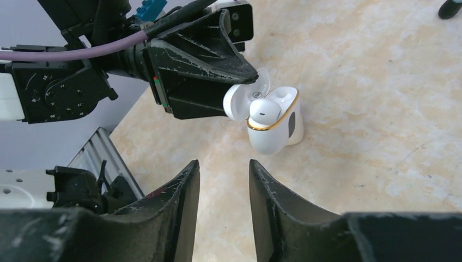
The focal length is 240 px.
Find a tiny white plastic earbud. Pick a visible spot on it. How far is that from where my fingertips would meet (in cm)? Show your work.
Where the fingertips would meet: at (224, 165), depth ≈ 14.9 cm
Tiny white plastic earbud: at (265, 108), depth ≈ 13.8 cm
Ahead = object depth - fingertip depth = 13.8 - 14.9 = -1.1 cm
Right of the fingertips ≈ 2.4 cm
Down from the fingertips ≈ -3.4 cm
Total distance = sqrt(ahead^2 + right^2 + down^2) = sqrt((-1.1)^2 + 2.4^2 + (-3.4)^2) = 4.3 cm
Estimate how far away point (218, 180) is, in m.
0.373
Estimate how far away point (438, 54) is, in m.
0.290
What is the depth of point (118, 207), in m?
0.389
